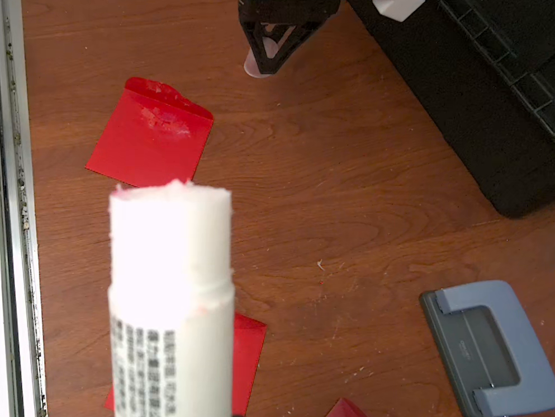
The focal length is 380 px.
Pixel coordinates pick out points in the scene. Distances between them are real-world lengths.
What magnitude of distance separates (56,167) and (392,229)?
13.88 inches

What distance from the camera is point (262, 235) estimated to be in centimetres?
38.4

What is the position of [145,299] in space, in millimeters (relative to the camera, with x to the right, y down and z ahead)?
(-21, 13, 56)

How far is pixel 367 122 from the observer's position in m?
0.498

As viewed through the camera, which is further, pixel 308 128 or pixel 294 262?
pixel 308 128

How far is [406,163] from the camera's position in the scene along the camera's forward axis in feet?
1.601

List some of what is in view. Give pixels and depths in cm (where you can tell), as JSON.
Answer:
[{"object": "cap", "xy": [254, 67]}, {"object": "hole punch", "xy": [491, 348], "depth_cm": 38.3}, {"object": "glue stick", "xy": [171, 305], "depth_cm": 5.6}]

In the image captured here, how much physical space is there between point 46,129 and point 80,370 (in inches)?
9.06

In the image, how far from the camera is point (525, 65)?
1.424 feet

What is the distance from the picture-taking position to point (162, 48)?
446 millimetres

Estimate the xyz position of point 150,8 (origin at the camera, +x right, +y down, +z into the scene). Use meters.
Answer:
(-0.165, -0.240, 0.468)

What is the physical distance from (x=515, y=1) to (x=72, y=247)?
0.469 m

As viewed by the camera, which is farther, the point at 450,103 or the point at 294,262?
the point at 450,103

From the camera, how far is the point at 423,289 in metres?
0.418

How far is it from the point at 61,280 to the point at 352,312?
271 mm

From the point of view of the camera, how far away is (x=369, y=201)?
0.446m

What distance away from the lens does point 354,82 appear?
1.715 feet

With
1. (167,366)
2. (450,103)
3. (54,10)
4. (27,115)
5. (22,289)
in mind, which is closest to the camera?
(167,366)
